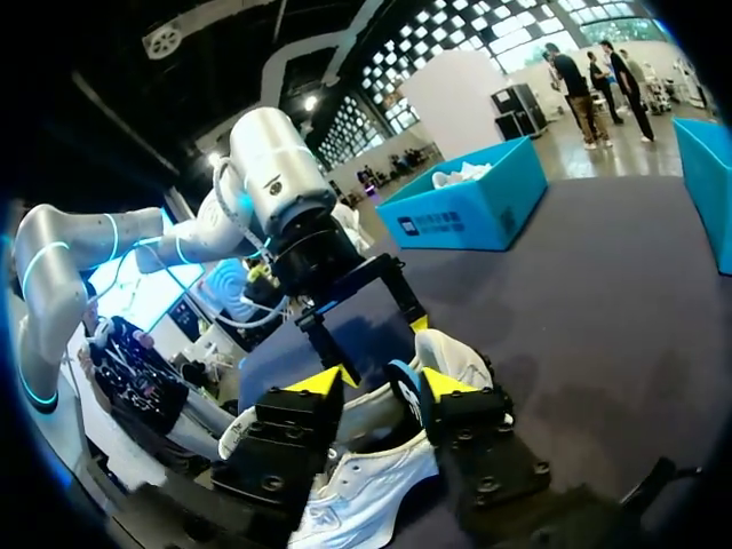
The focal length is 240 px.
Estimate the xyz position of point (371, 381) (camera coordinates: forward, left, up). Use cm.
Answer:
(33.8, 1.6, -15.0)

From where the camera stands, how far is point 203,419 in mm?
918

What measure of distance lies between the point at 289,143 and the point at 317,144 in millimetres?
8341

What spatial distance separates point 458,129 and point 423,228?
18.833 feet

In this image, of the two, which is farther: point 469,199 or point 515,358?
point 469,199

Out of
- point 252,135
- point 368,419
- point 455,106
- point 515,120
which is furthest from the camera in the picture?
point 455,106

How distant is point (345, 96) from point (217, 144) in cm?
427.5

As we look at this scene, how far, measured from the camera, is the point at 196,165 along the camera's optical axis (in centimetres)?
440.8

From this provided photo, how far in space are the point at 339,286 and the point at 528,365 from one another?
0.22 meters

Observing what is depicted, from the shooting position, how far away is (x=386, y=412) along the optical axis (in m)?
0.20

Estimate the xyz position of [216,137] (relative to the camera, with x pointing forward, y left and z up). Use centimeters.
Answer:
(432.9, 431.0, 373.7)

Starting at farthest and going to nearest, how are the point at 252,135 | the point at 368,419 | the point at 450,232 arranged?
1. the point at 450,232
2. the point at 252,135
3. the point at 368,419

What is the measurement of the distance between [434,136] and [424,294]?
20.691ft

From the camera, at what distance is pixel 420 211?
1.679 feet

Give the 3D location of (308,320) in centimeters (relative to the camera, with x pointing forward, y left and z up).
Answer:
(25.7, 8.2, -4.4)

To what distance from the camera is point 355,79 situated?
5602mm

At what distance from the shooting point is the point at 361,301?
0.58 metres

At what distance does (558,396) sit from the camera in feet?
0.54

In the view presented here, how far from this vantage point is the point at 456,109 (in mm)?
4367

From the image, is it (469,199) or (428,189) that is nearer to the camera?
(469,199)

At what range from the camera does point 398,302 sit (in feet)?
0.82

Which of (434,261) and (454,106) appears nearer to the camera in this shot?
(434,261)

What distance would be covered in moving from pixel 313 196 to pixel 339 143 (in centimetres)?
827.4
